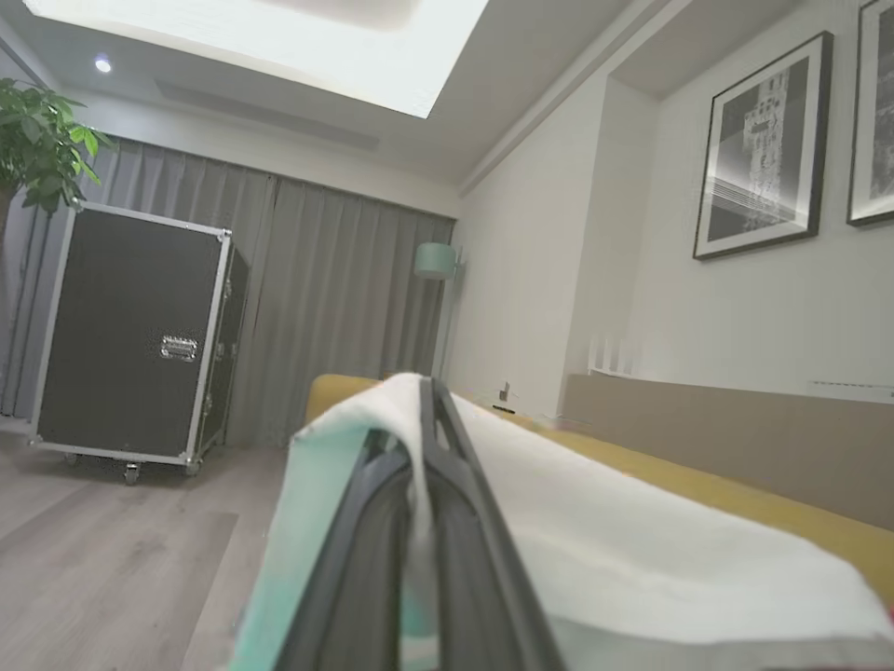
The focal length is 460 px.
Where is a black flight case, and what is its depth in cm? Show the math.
Pixel: (133, 346)
Opposite edges: (119, 461), (165, 218)
Size in the image = sqrt((165 - 119)^2 + (461 - 218)^2) = 247 px
Actual size: about 118.2 cm
Distance from the camera = focal length * actual size / size in the image = 460 * 118.2 / 247 = 220.1 cm
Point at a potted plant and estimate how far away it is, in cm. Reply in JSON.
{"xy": [8, 140], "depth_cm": 218.4}
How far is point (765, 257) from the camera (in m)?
1.377
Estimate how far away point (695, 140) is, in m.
1.723
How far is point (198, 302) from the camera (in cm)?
222.0
